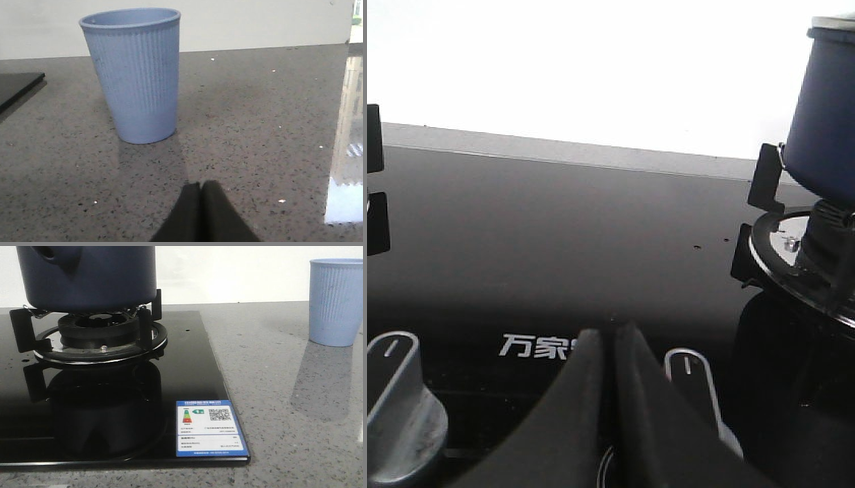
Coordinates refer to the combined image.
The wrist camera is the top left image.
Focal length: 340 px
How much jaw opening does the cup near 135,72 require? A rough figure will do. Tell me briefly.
Around 0.07 m across.
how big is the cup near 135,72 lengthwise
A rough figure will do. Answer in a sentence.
That's around 0.13 m.
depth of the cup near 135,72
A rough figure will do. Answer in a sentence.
The depth is 0.26 m.
